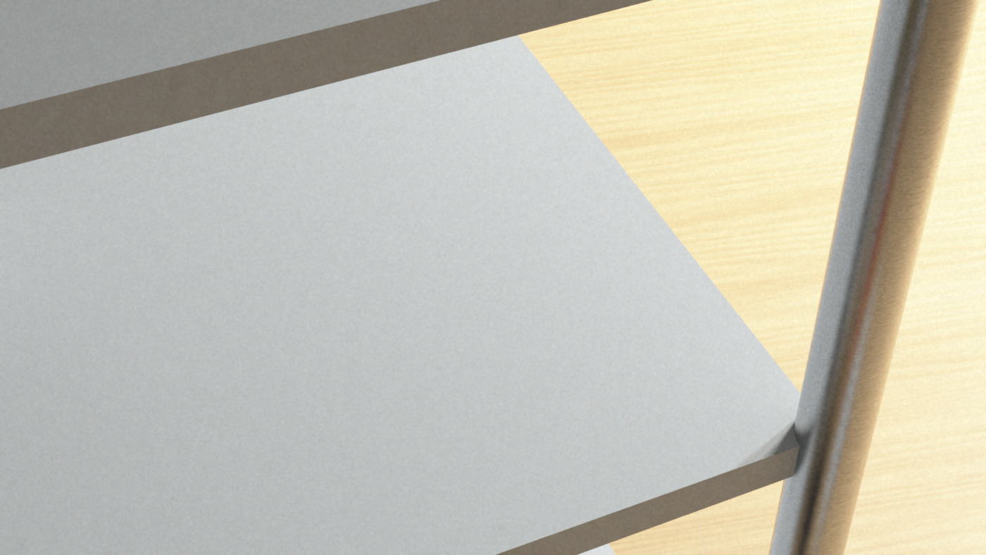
### Give me the direct distance from point [303, 546] to point [270, 18]. (Unit: inches) A rough figure will do.
They're about 5 in apart.

### What's the depth to point [668, 260]? (Unit: inches) A rough figure will do.
The camera is 17 in from point [668, 260].

### If you stretched a string from point [428, 545] straight to point [668, 260], how long would it be? (Unit: inches) A rough figure will do.
roughly 4 in

### Order point [428, 545] and point [270, 18] by distance to the camera: which is closest?
I'd say point [270, 18].

### whats closer to the camera point [244, 475] or point [223, 154]
Point [244, 475] is nearer the lens.

### Find the depth of point [303, 546]. (Unit: inches) A rough figure will do.
The camera is 14 in from point [303, 546].

